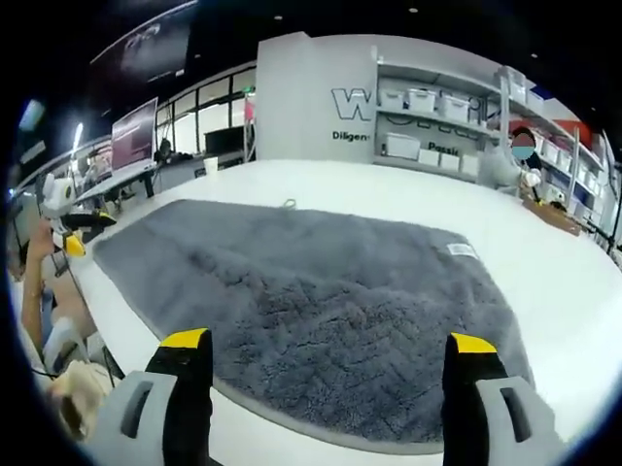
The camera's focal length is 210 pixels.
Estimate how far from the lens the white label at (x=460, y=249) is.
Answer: roughly 26.8 cm
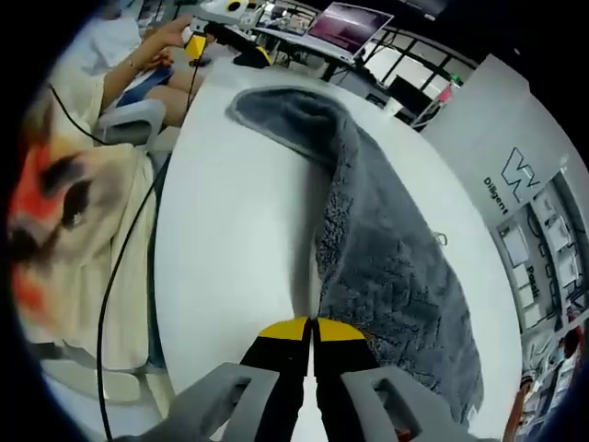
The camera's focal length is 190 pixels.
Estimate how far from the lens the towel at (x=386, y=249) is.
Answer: roughly 16.5 cm
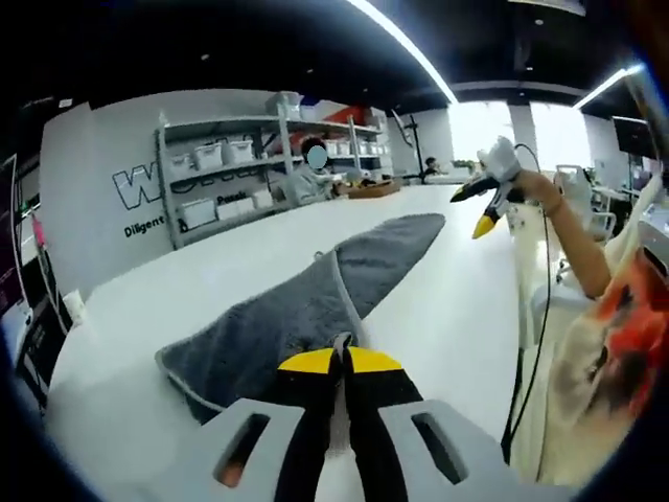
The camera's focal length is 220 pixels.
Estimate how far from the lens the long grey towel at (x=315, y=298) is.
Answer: roughly 29.8 cm
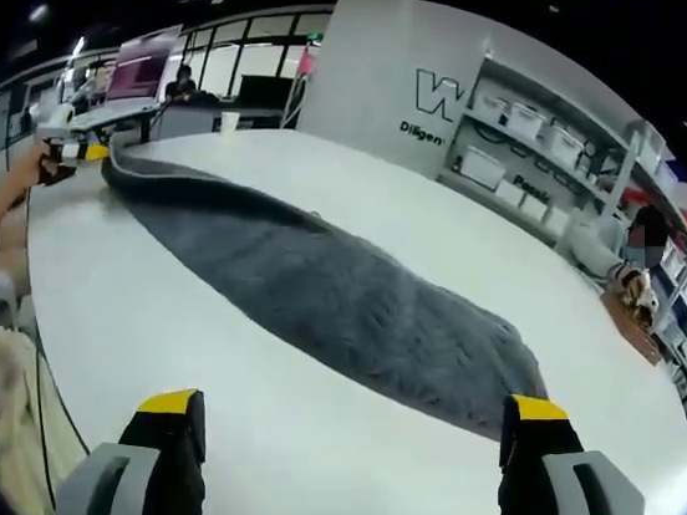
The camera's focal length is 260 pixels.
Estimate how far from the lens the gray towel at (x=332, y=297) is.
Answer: roughly 25.7 cm
